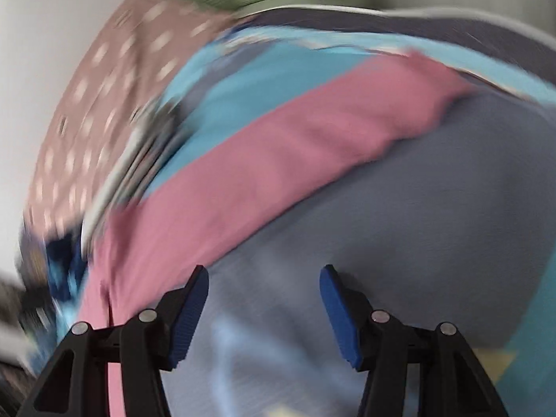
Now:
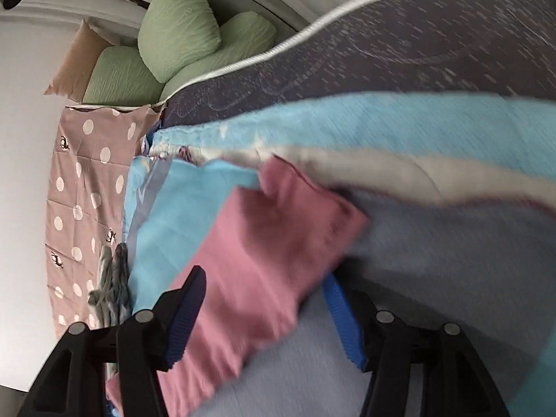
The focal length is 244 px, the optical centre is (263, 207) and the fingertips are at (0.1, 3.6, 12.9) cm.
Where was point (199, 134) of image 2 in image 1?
[308, 34]
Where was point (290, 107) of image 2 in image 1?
[414, 38]
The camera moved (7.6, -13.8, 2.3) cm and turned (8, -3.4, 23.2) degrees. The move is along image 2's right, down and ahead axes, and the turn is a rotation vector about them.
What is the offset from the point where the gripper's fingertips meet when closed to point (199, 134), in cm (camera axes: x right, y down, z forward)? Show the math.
Same point in image 1: (308, 34)
Lens distortion: too large to triangulate
Depth by eye ~ 32.0 cm
Right of the camera ~ -8.8 cm
Down from the camera ~ -10.1 cm
From the fingertips = (right, down, depth) - fingertips = (-8.8, -10.1, 32.0) - (0.1, 3.6, 12.9) = (-8.9, -13.7, 19.1) cm
Would closing now pinch that exact spot? no
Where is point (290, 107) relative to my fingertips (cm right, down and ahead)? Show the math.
Same point in image 1: (414, 38)
Lens distortion: too large to triangulate
Depth by eye ~ 18.3 cm
Right of the camera ~ 2.2 cm
Down from the camera ~ -8.0 cm
From the fingertips = (right, down, depth) - fingertips = (2.2, -8.0, 18.3) - (0.1, 3.6, 12.9) = (2.1, -11.6, 5.4) cm
Would closing now pinch that exact spot? no
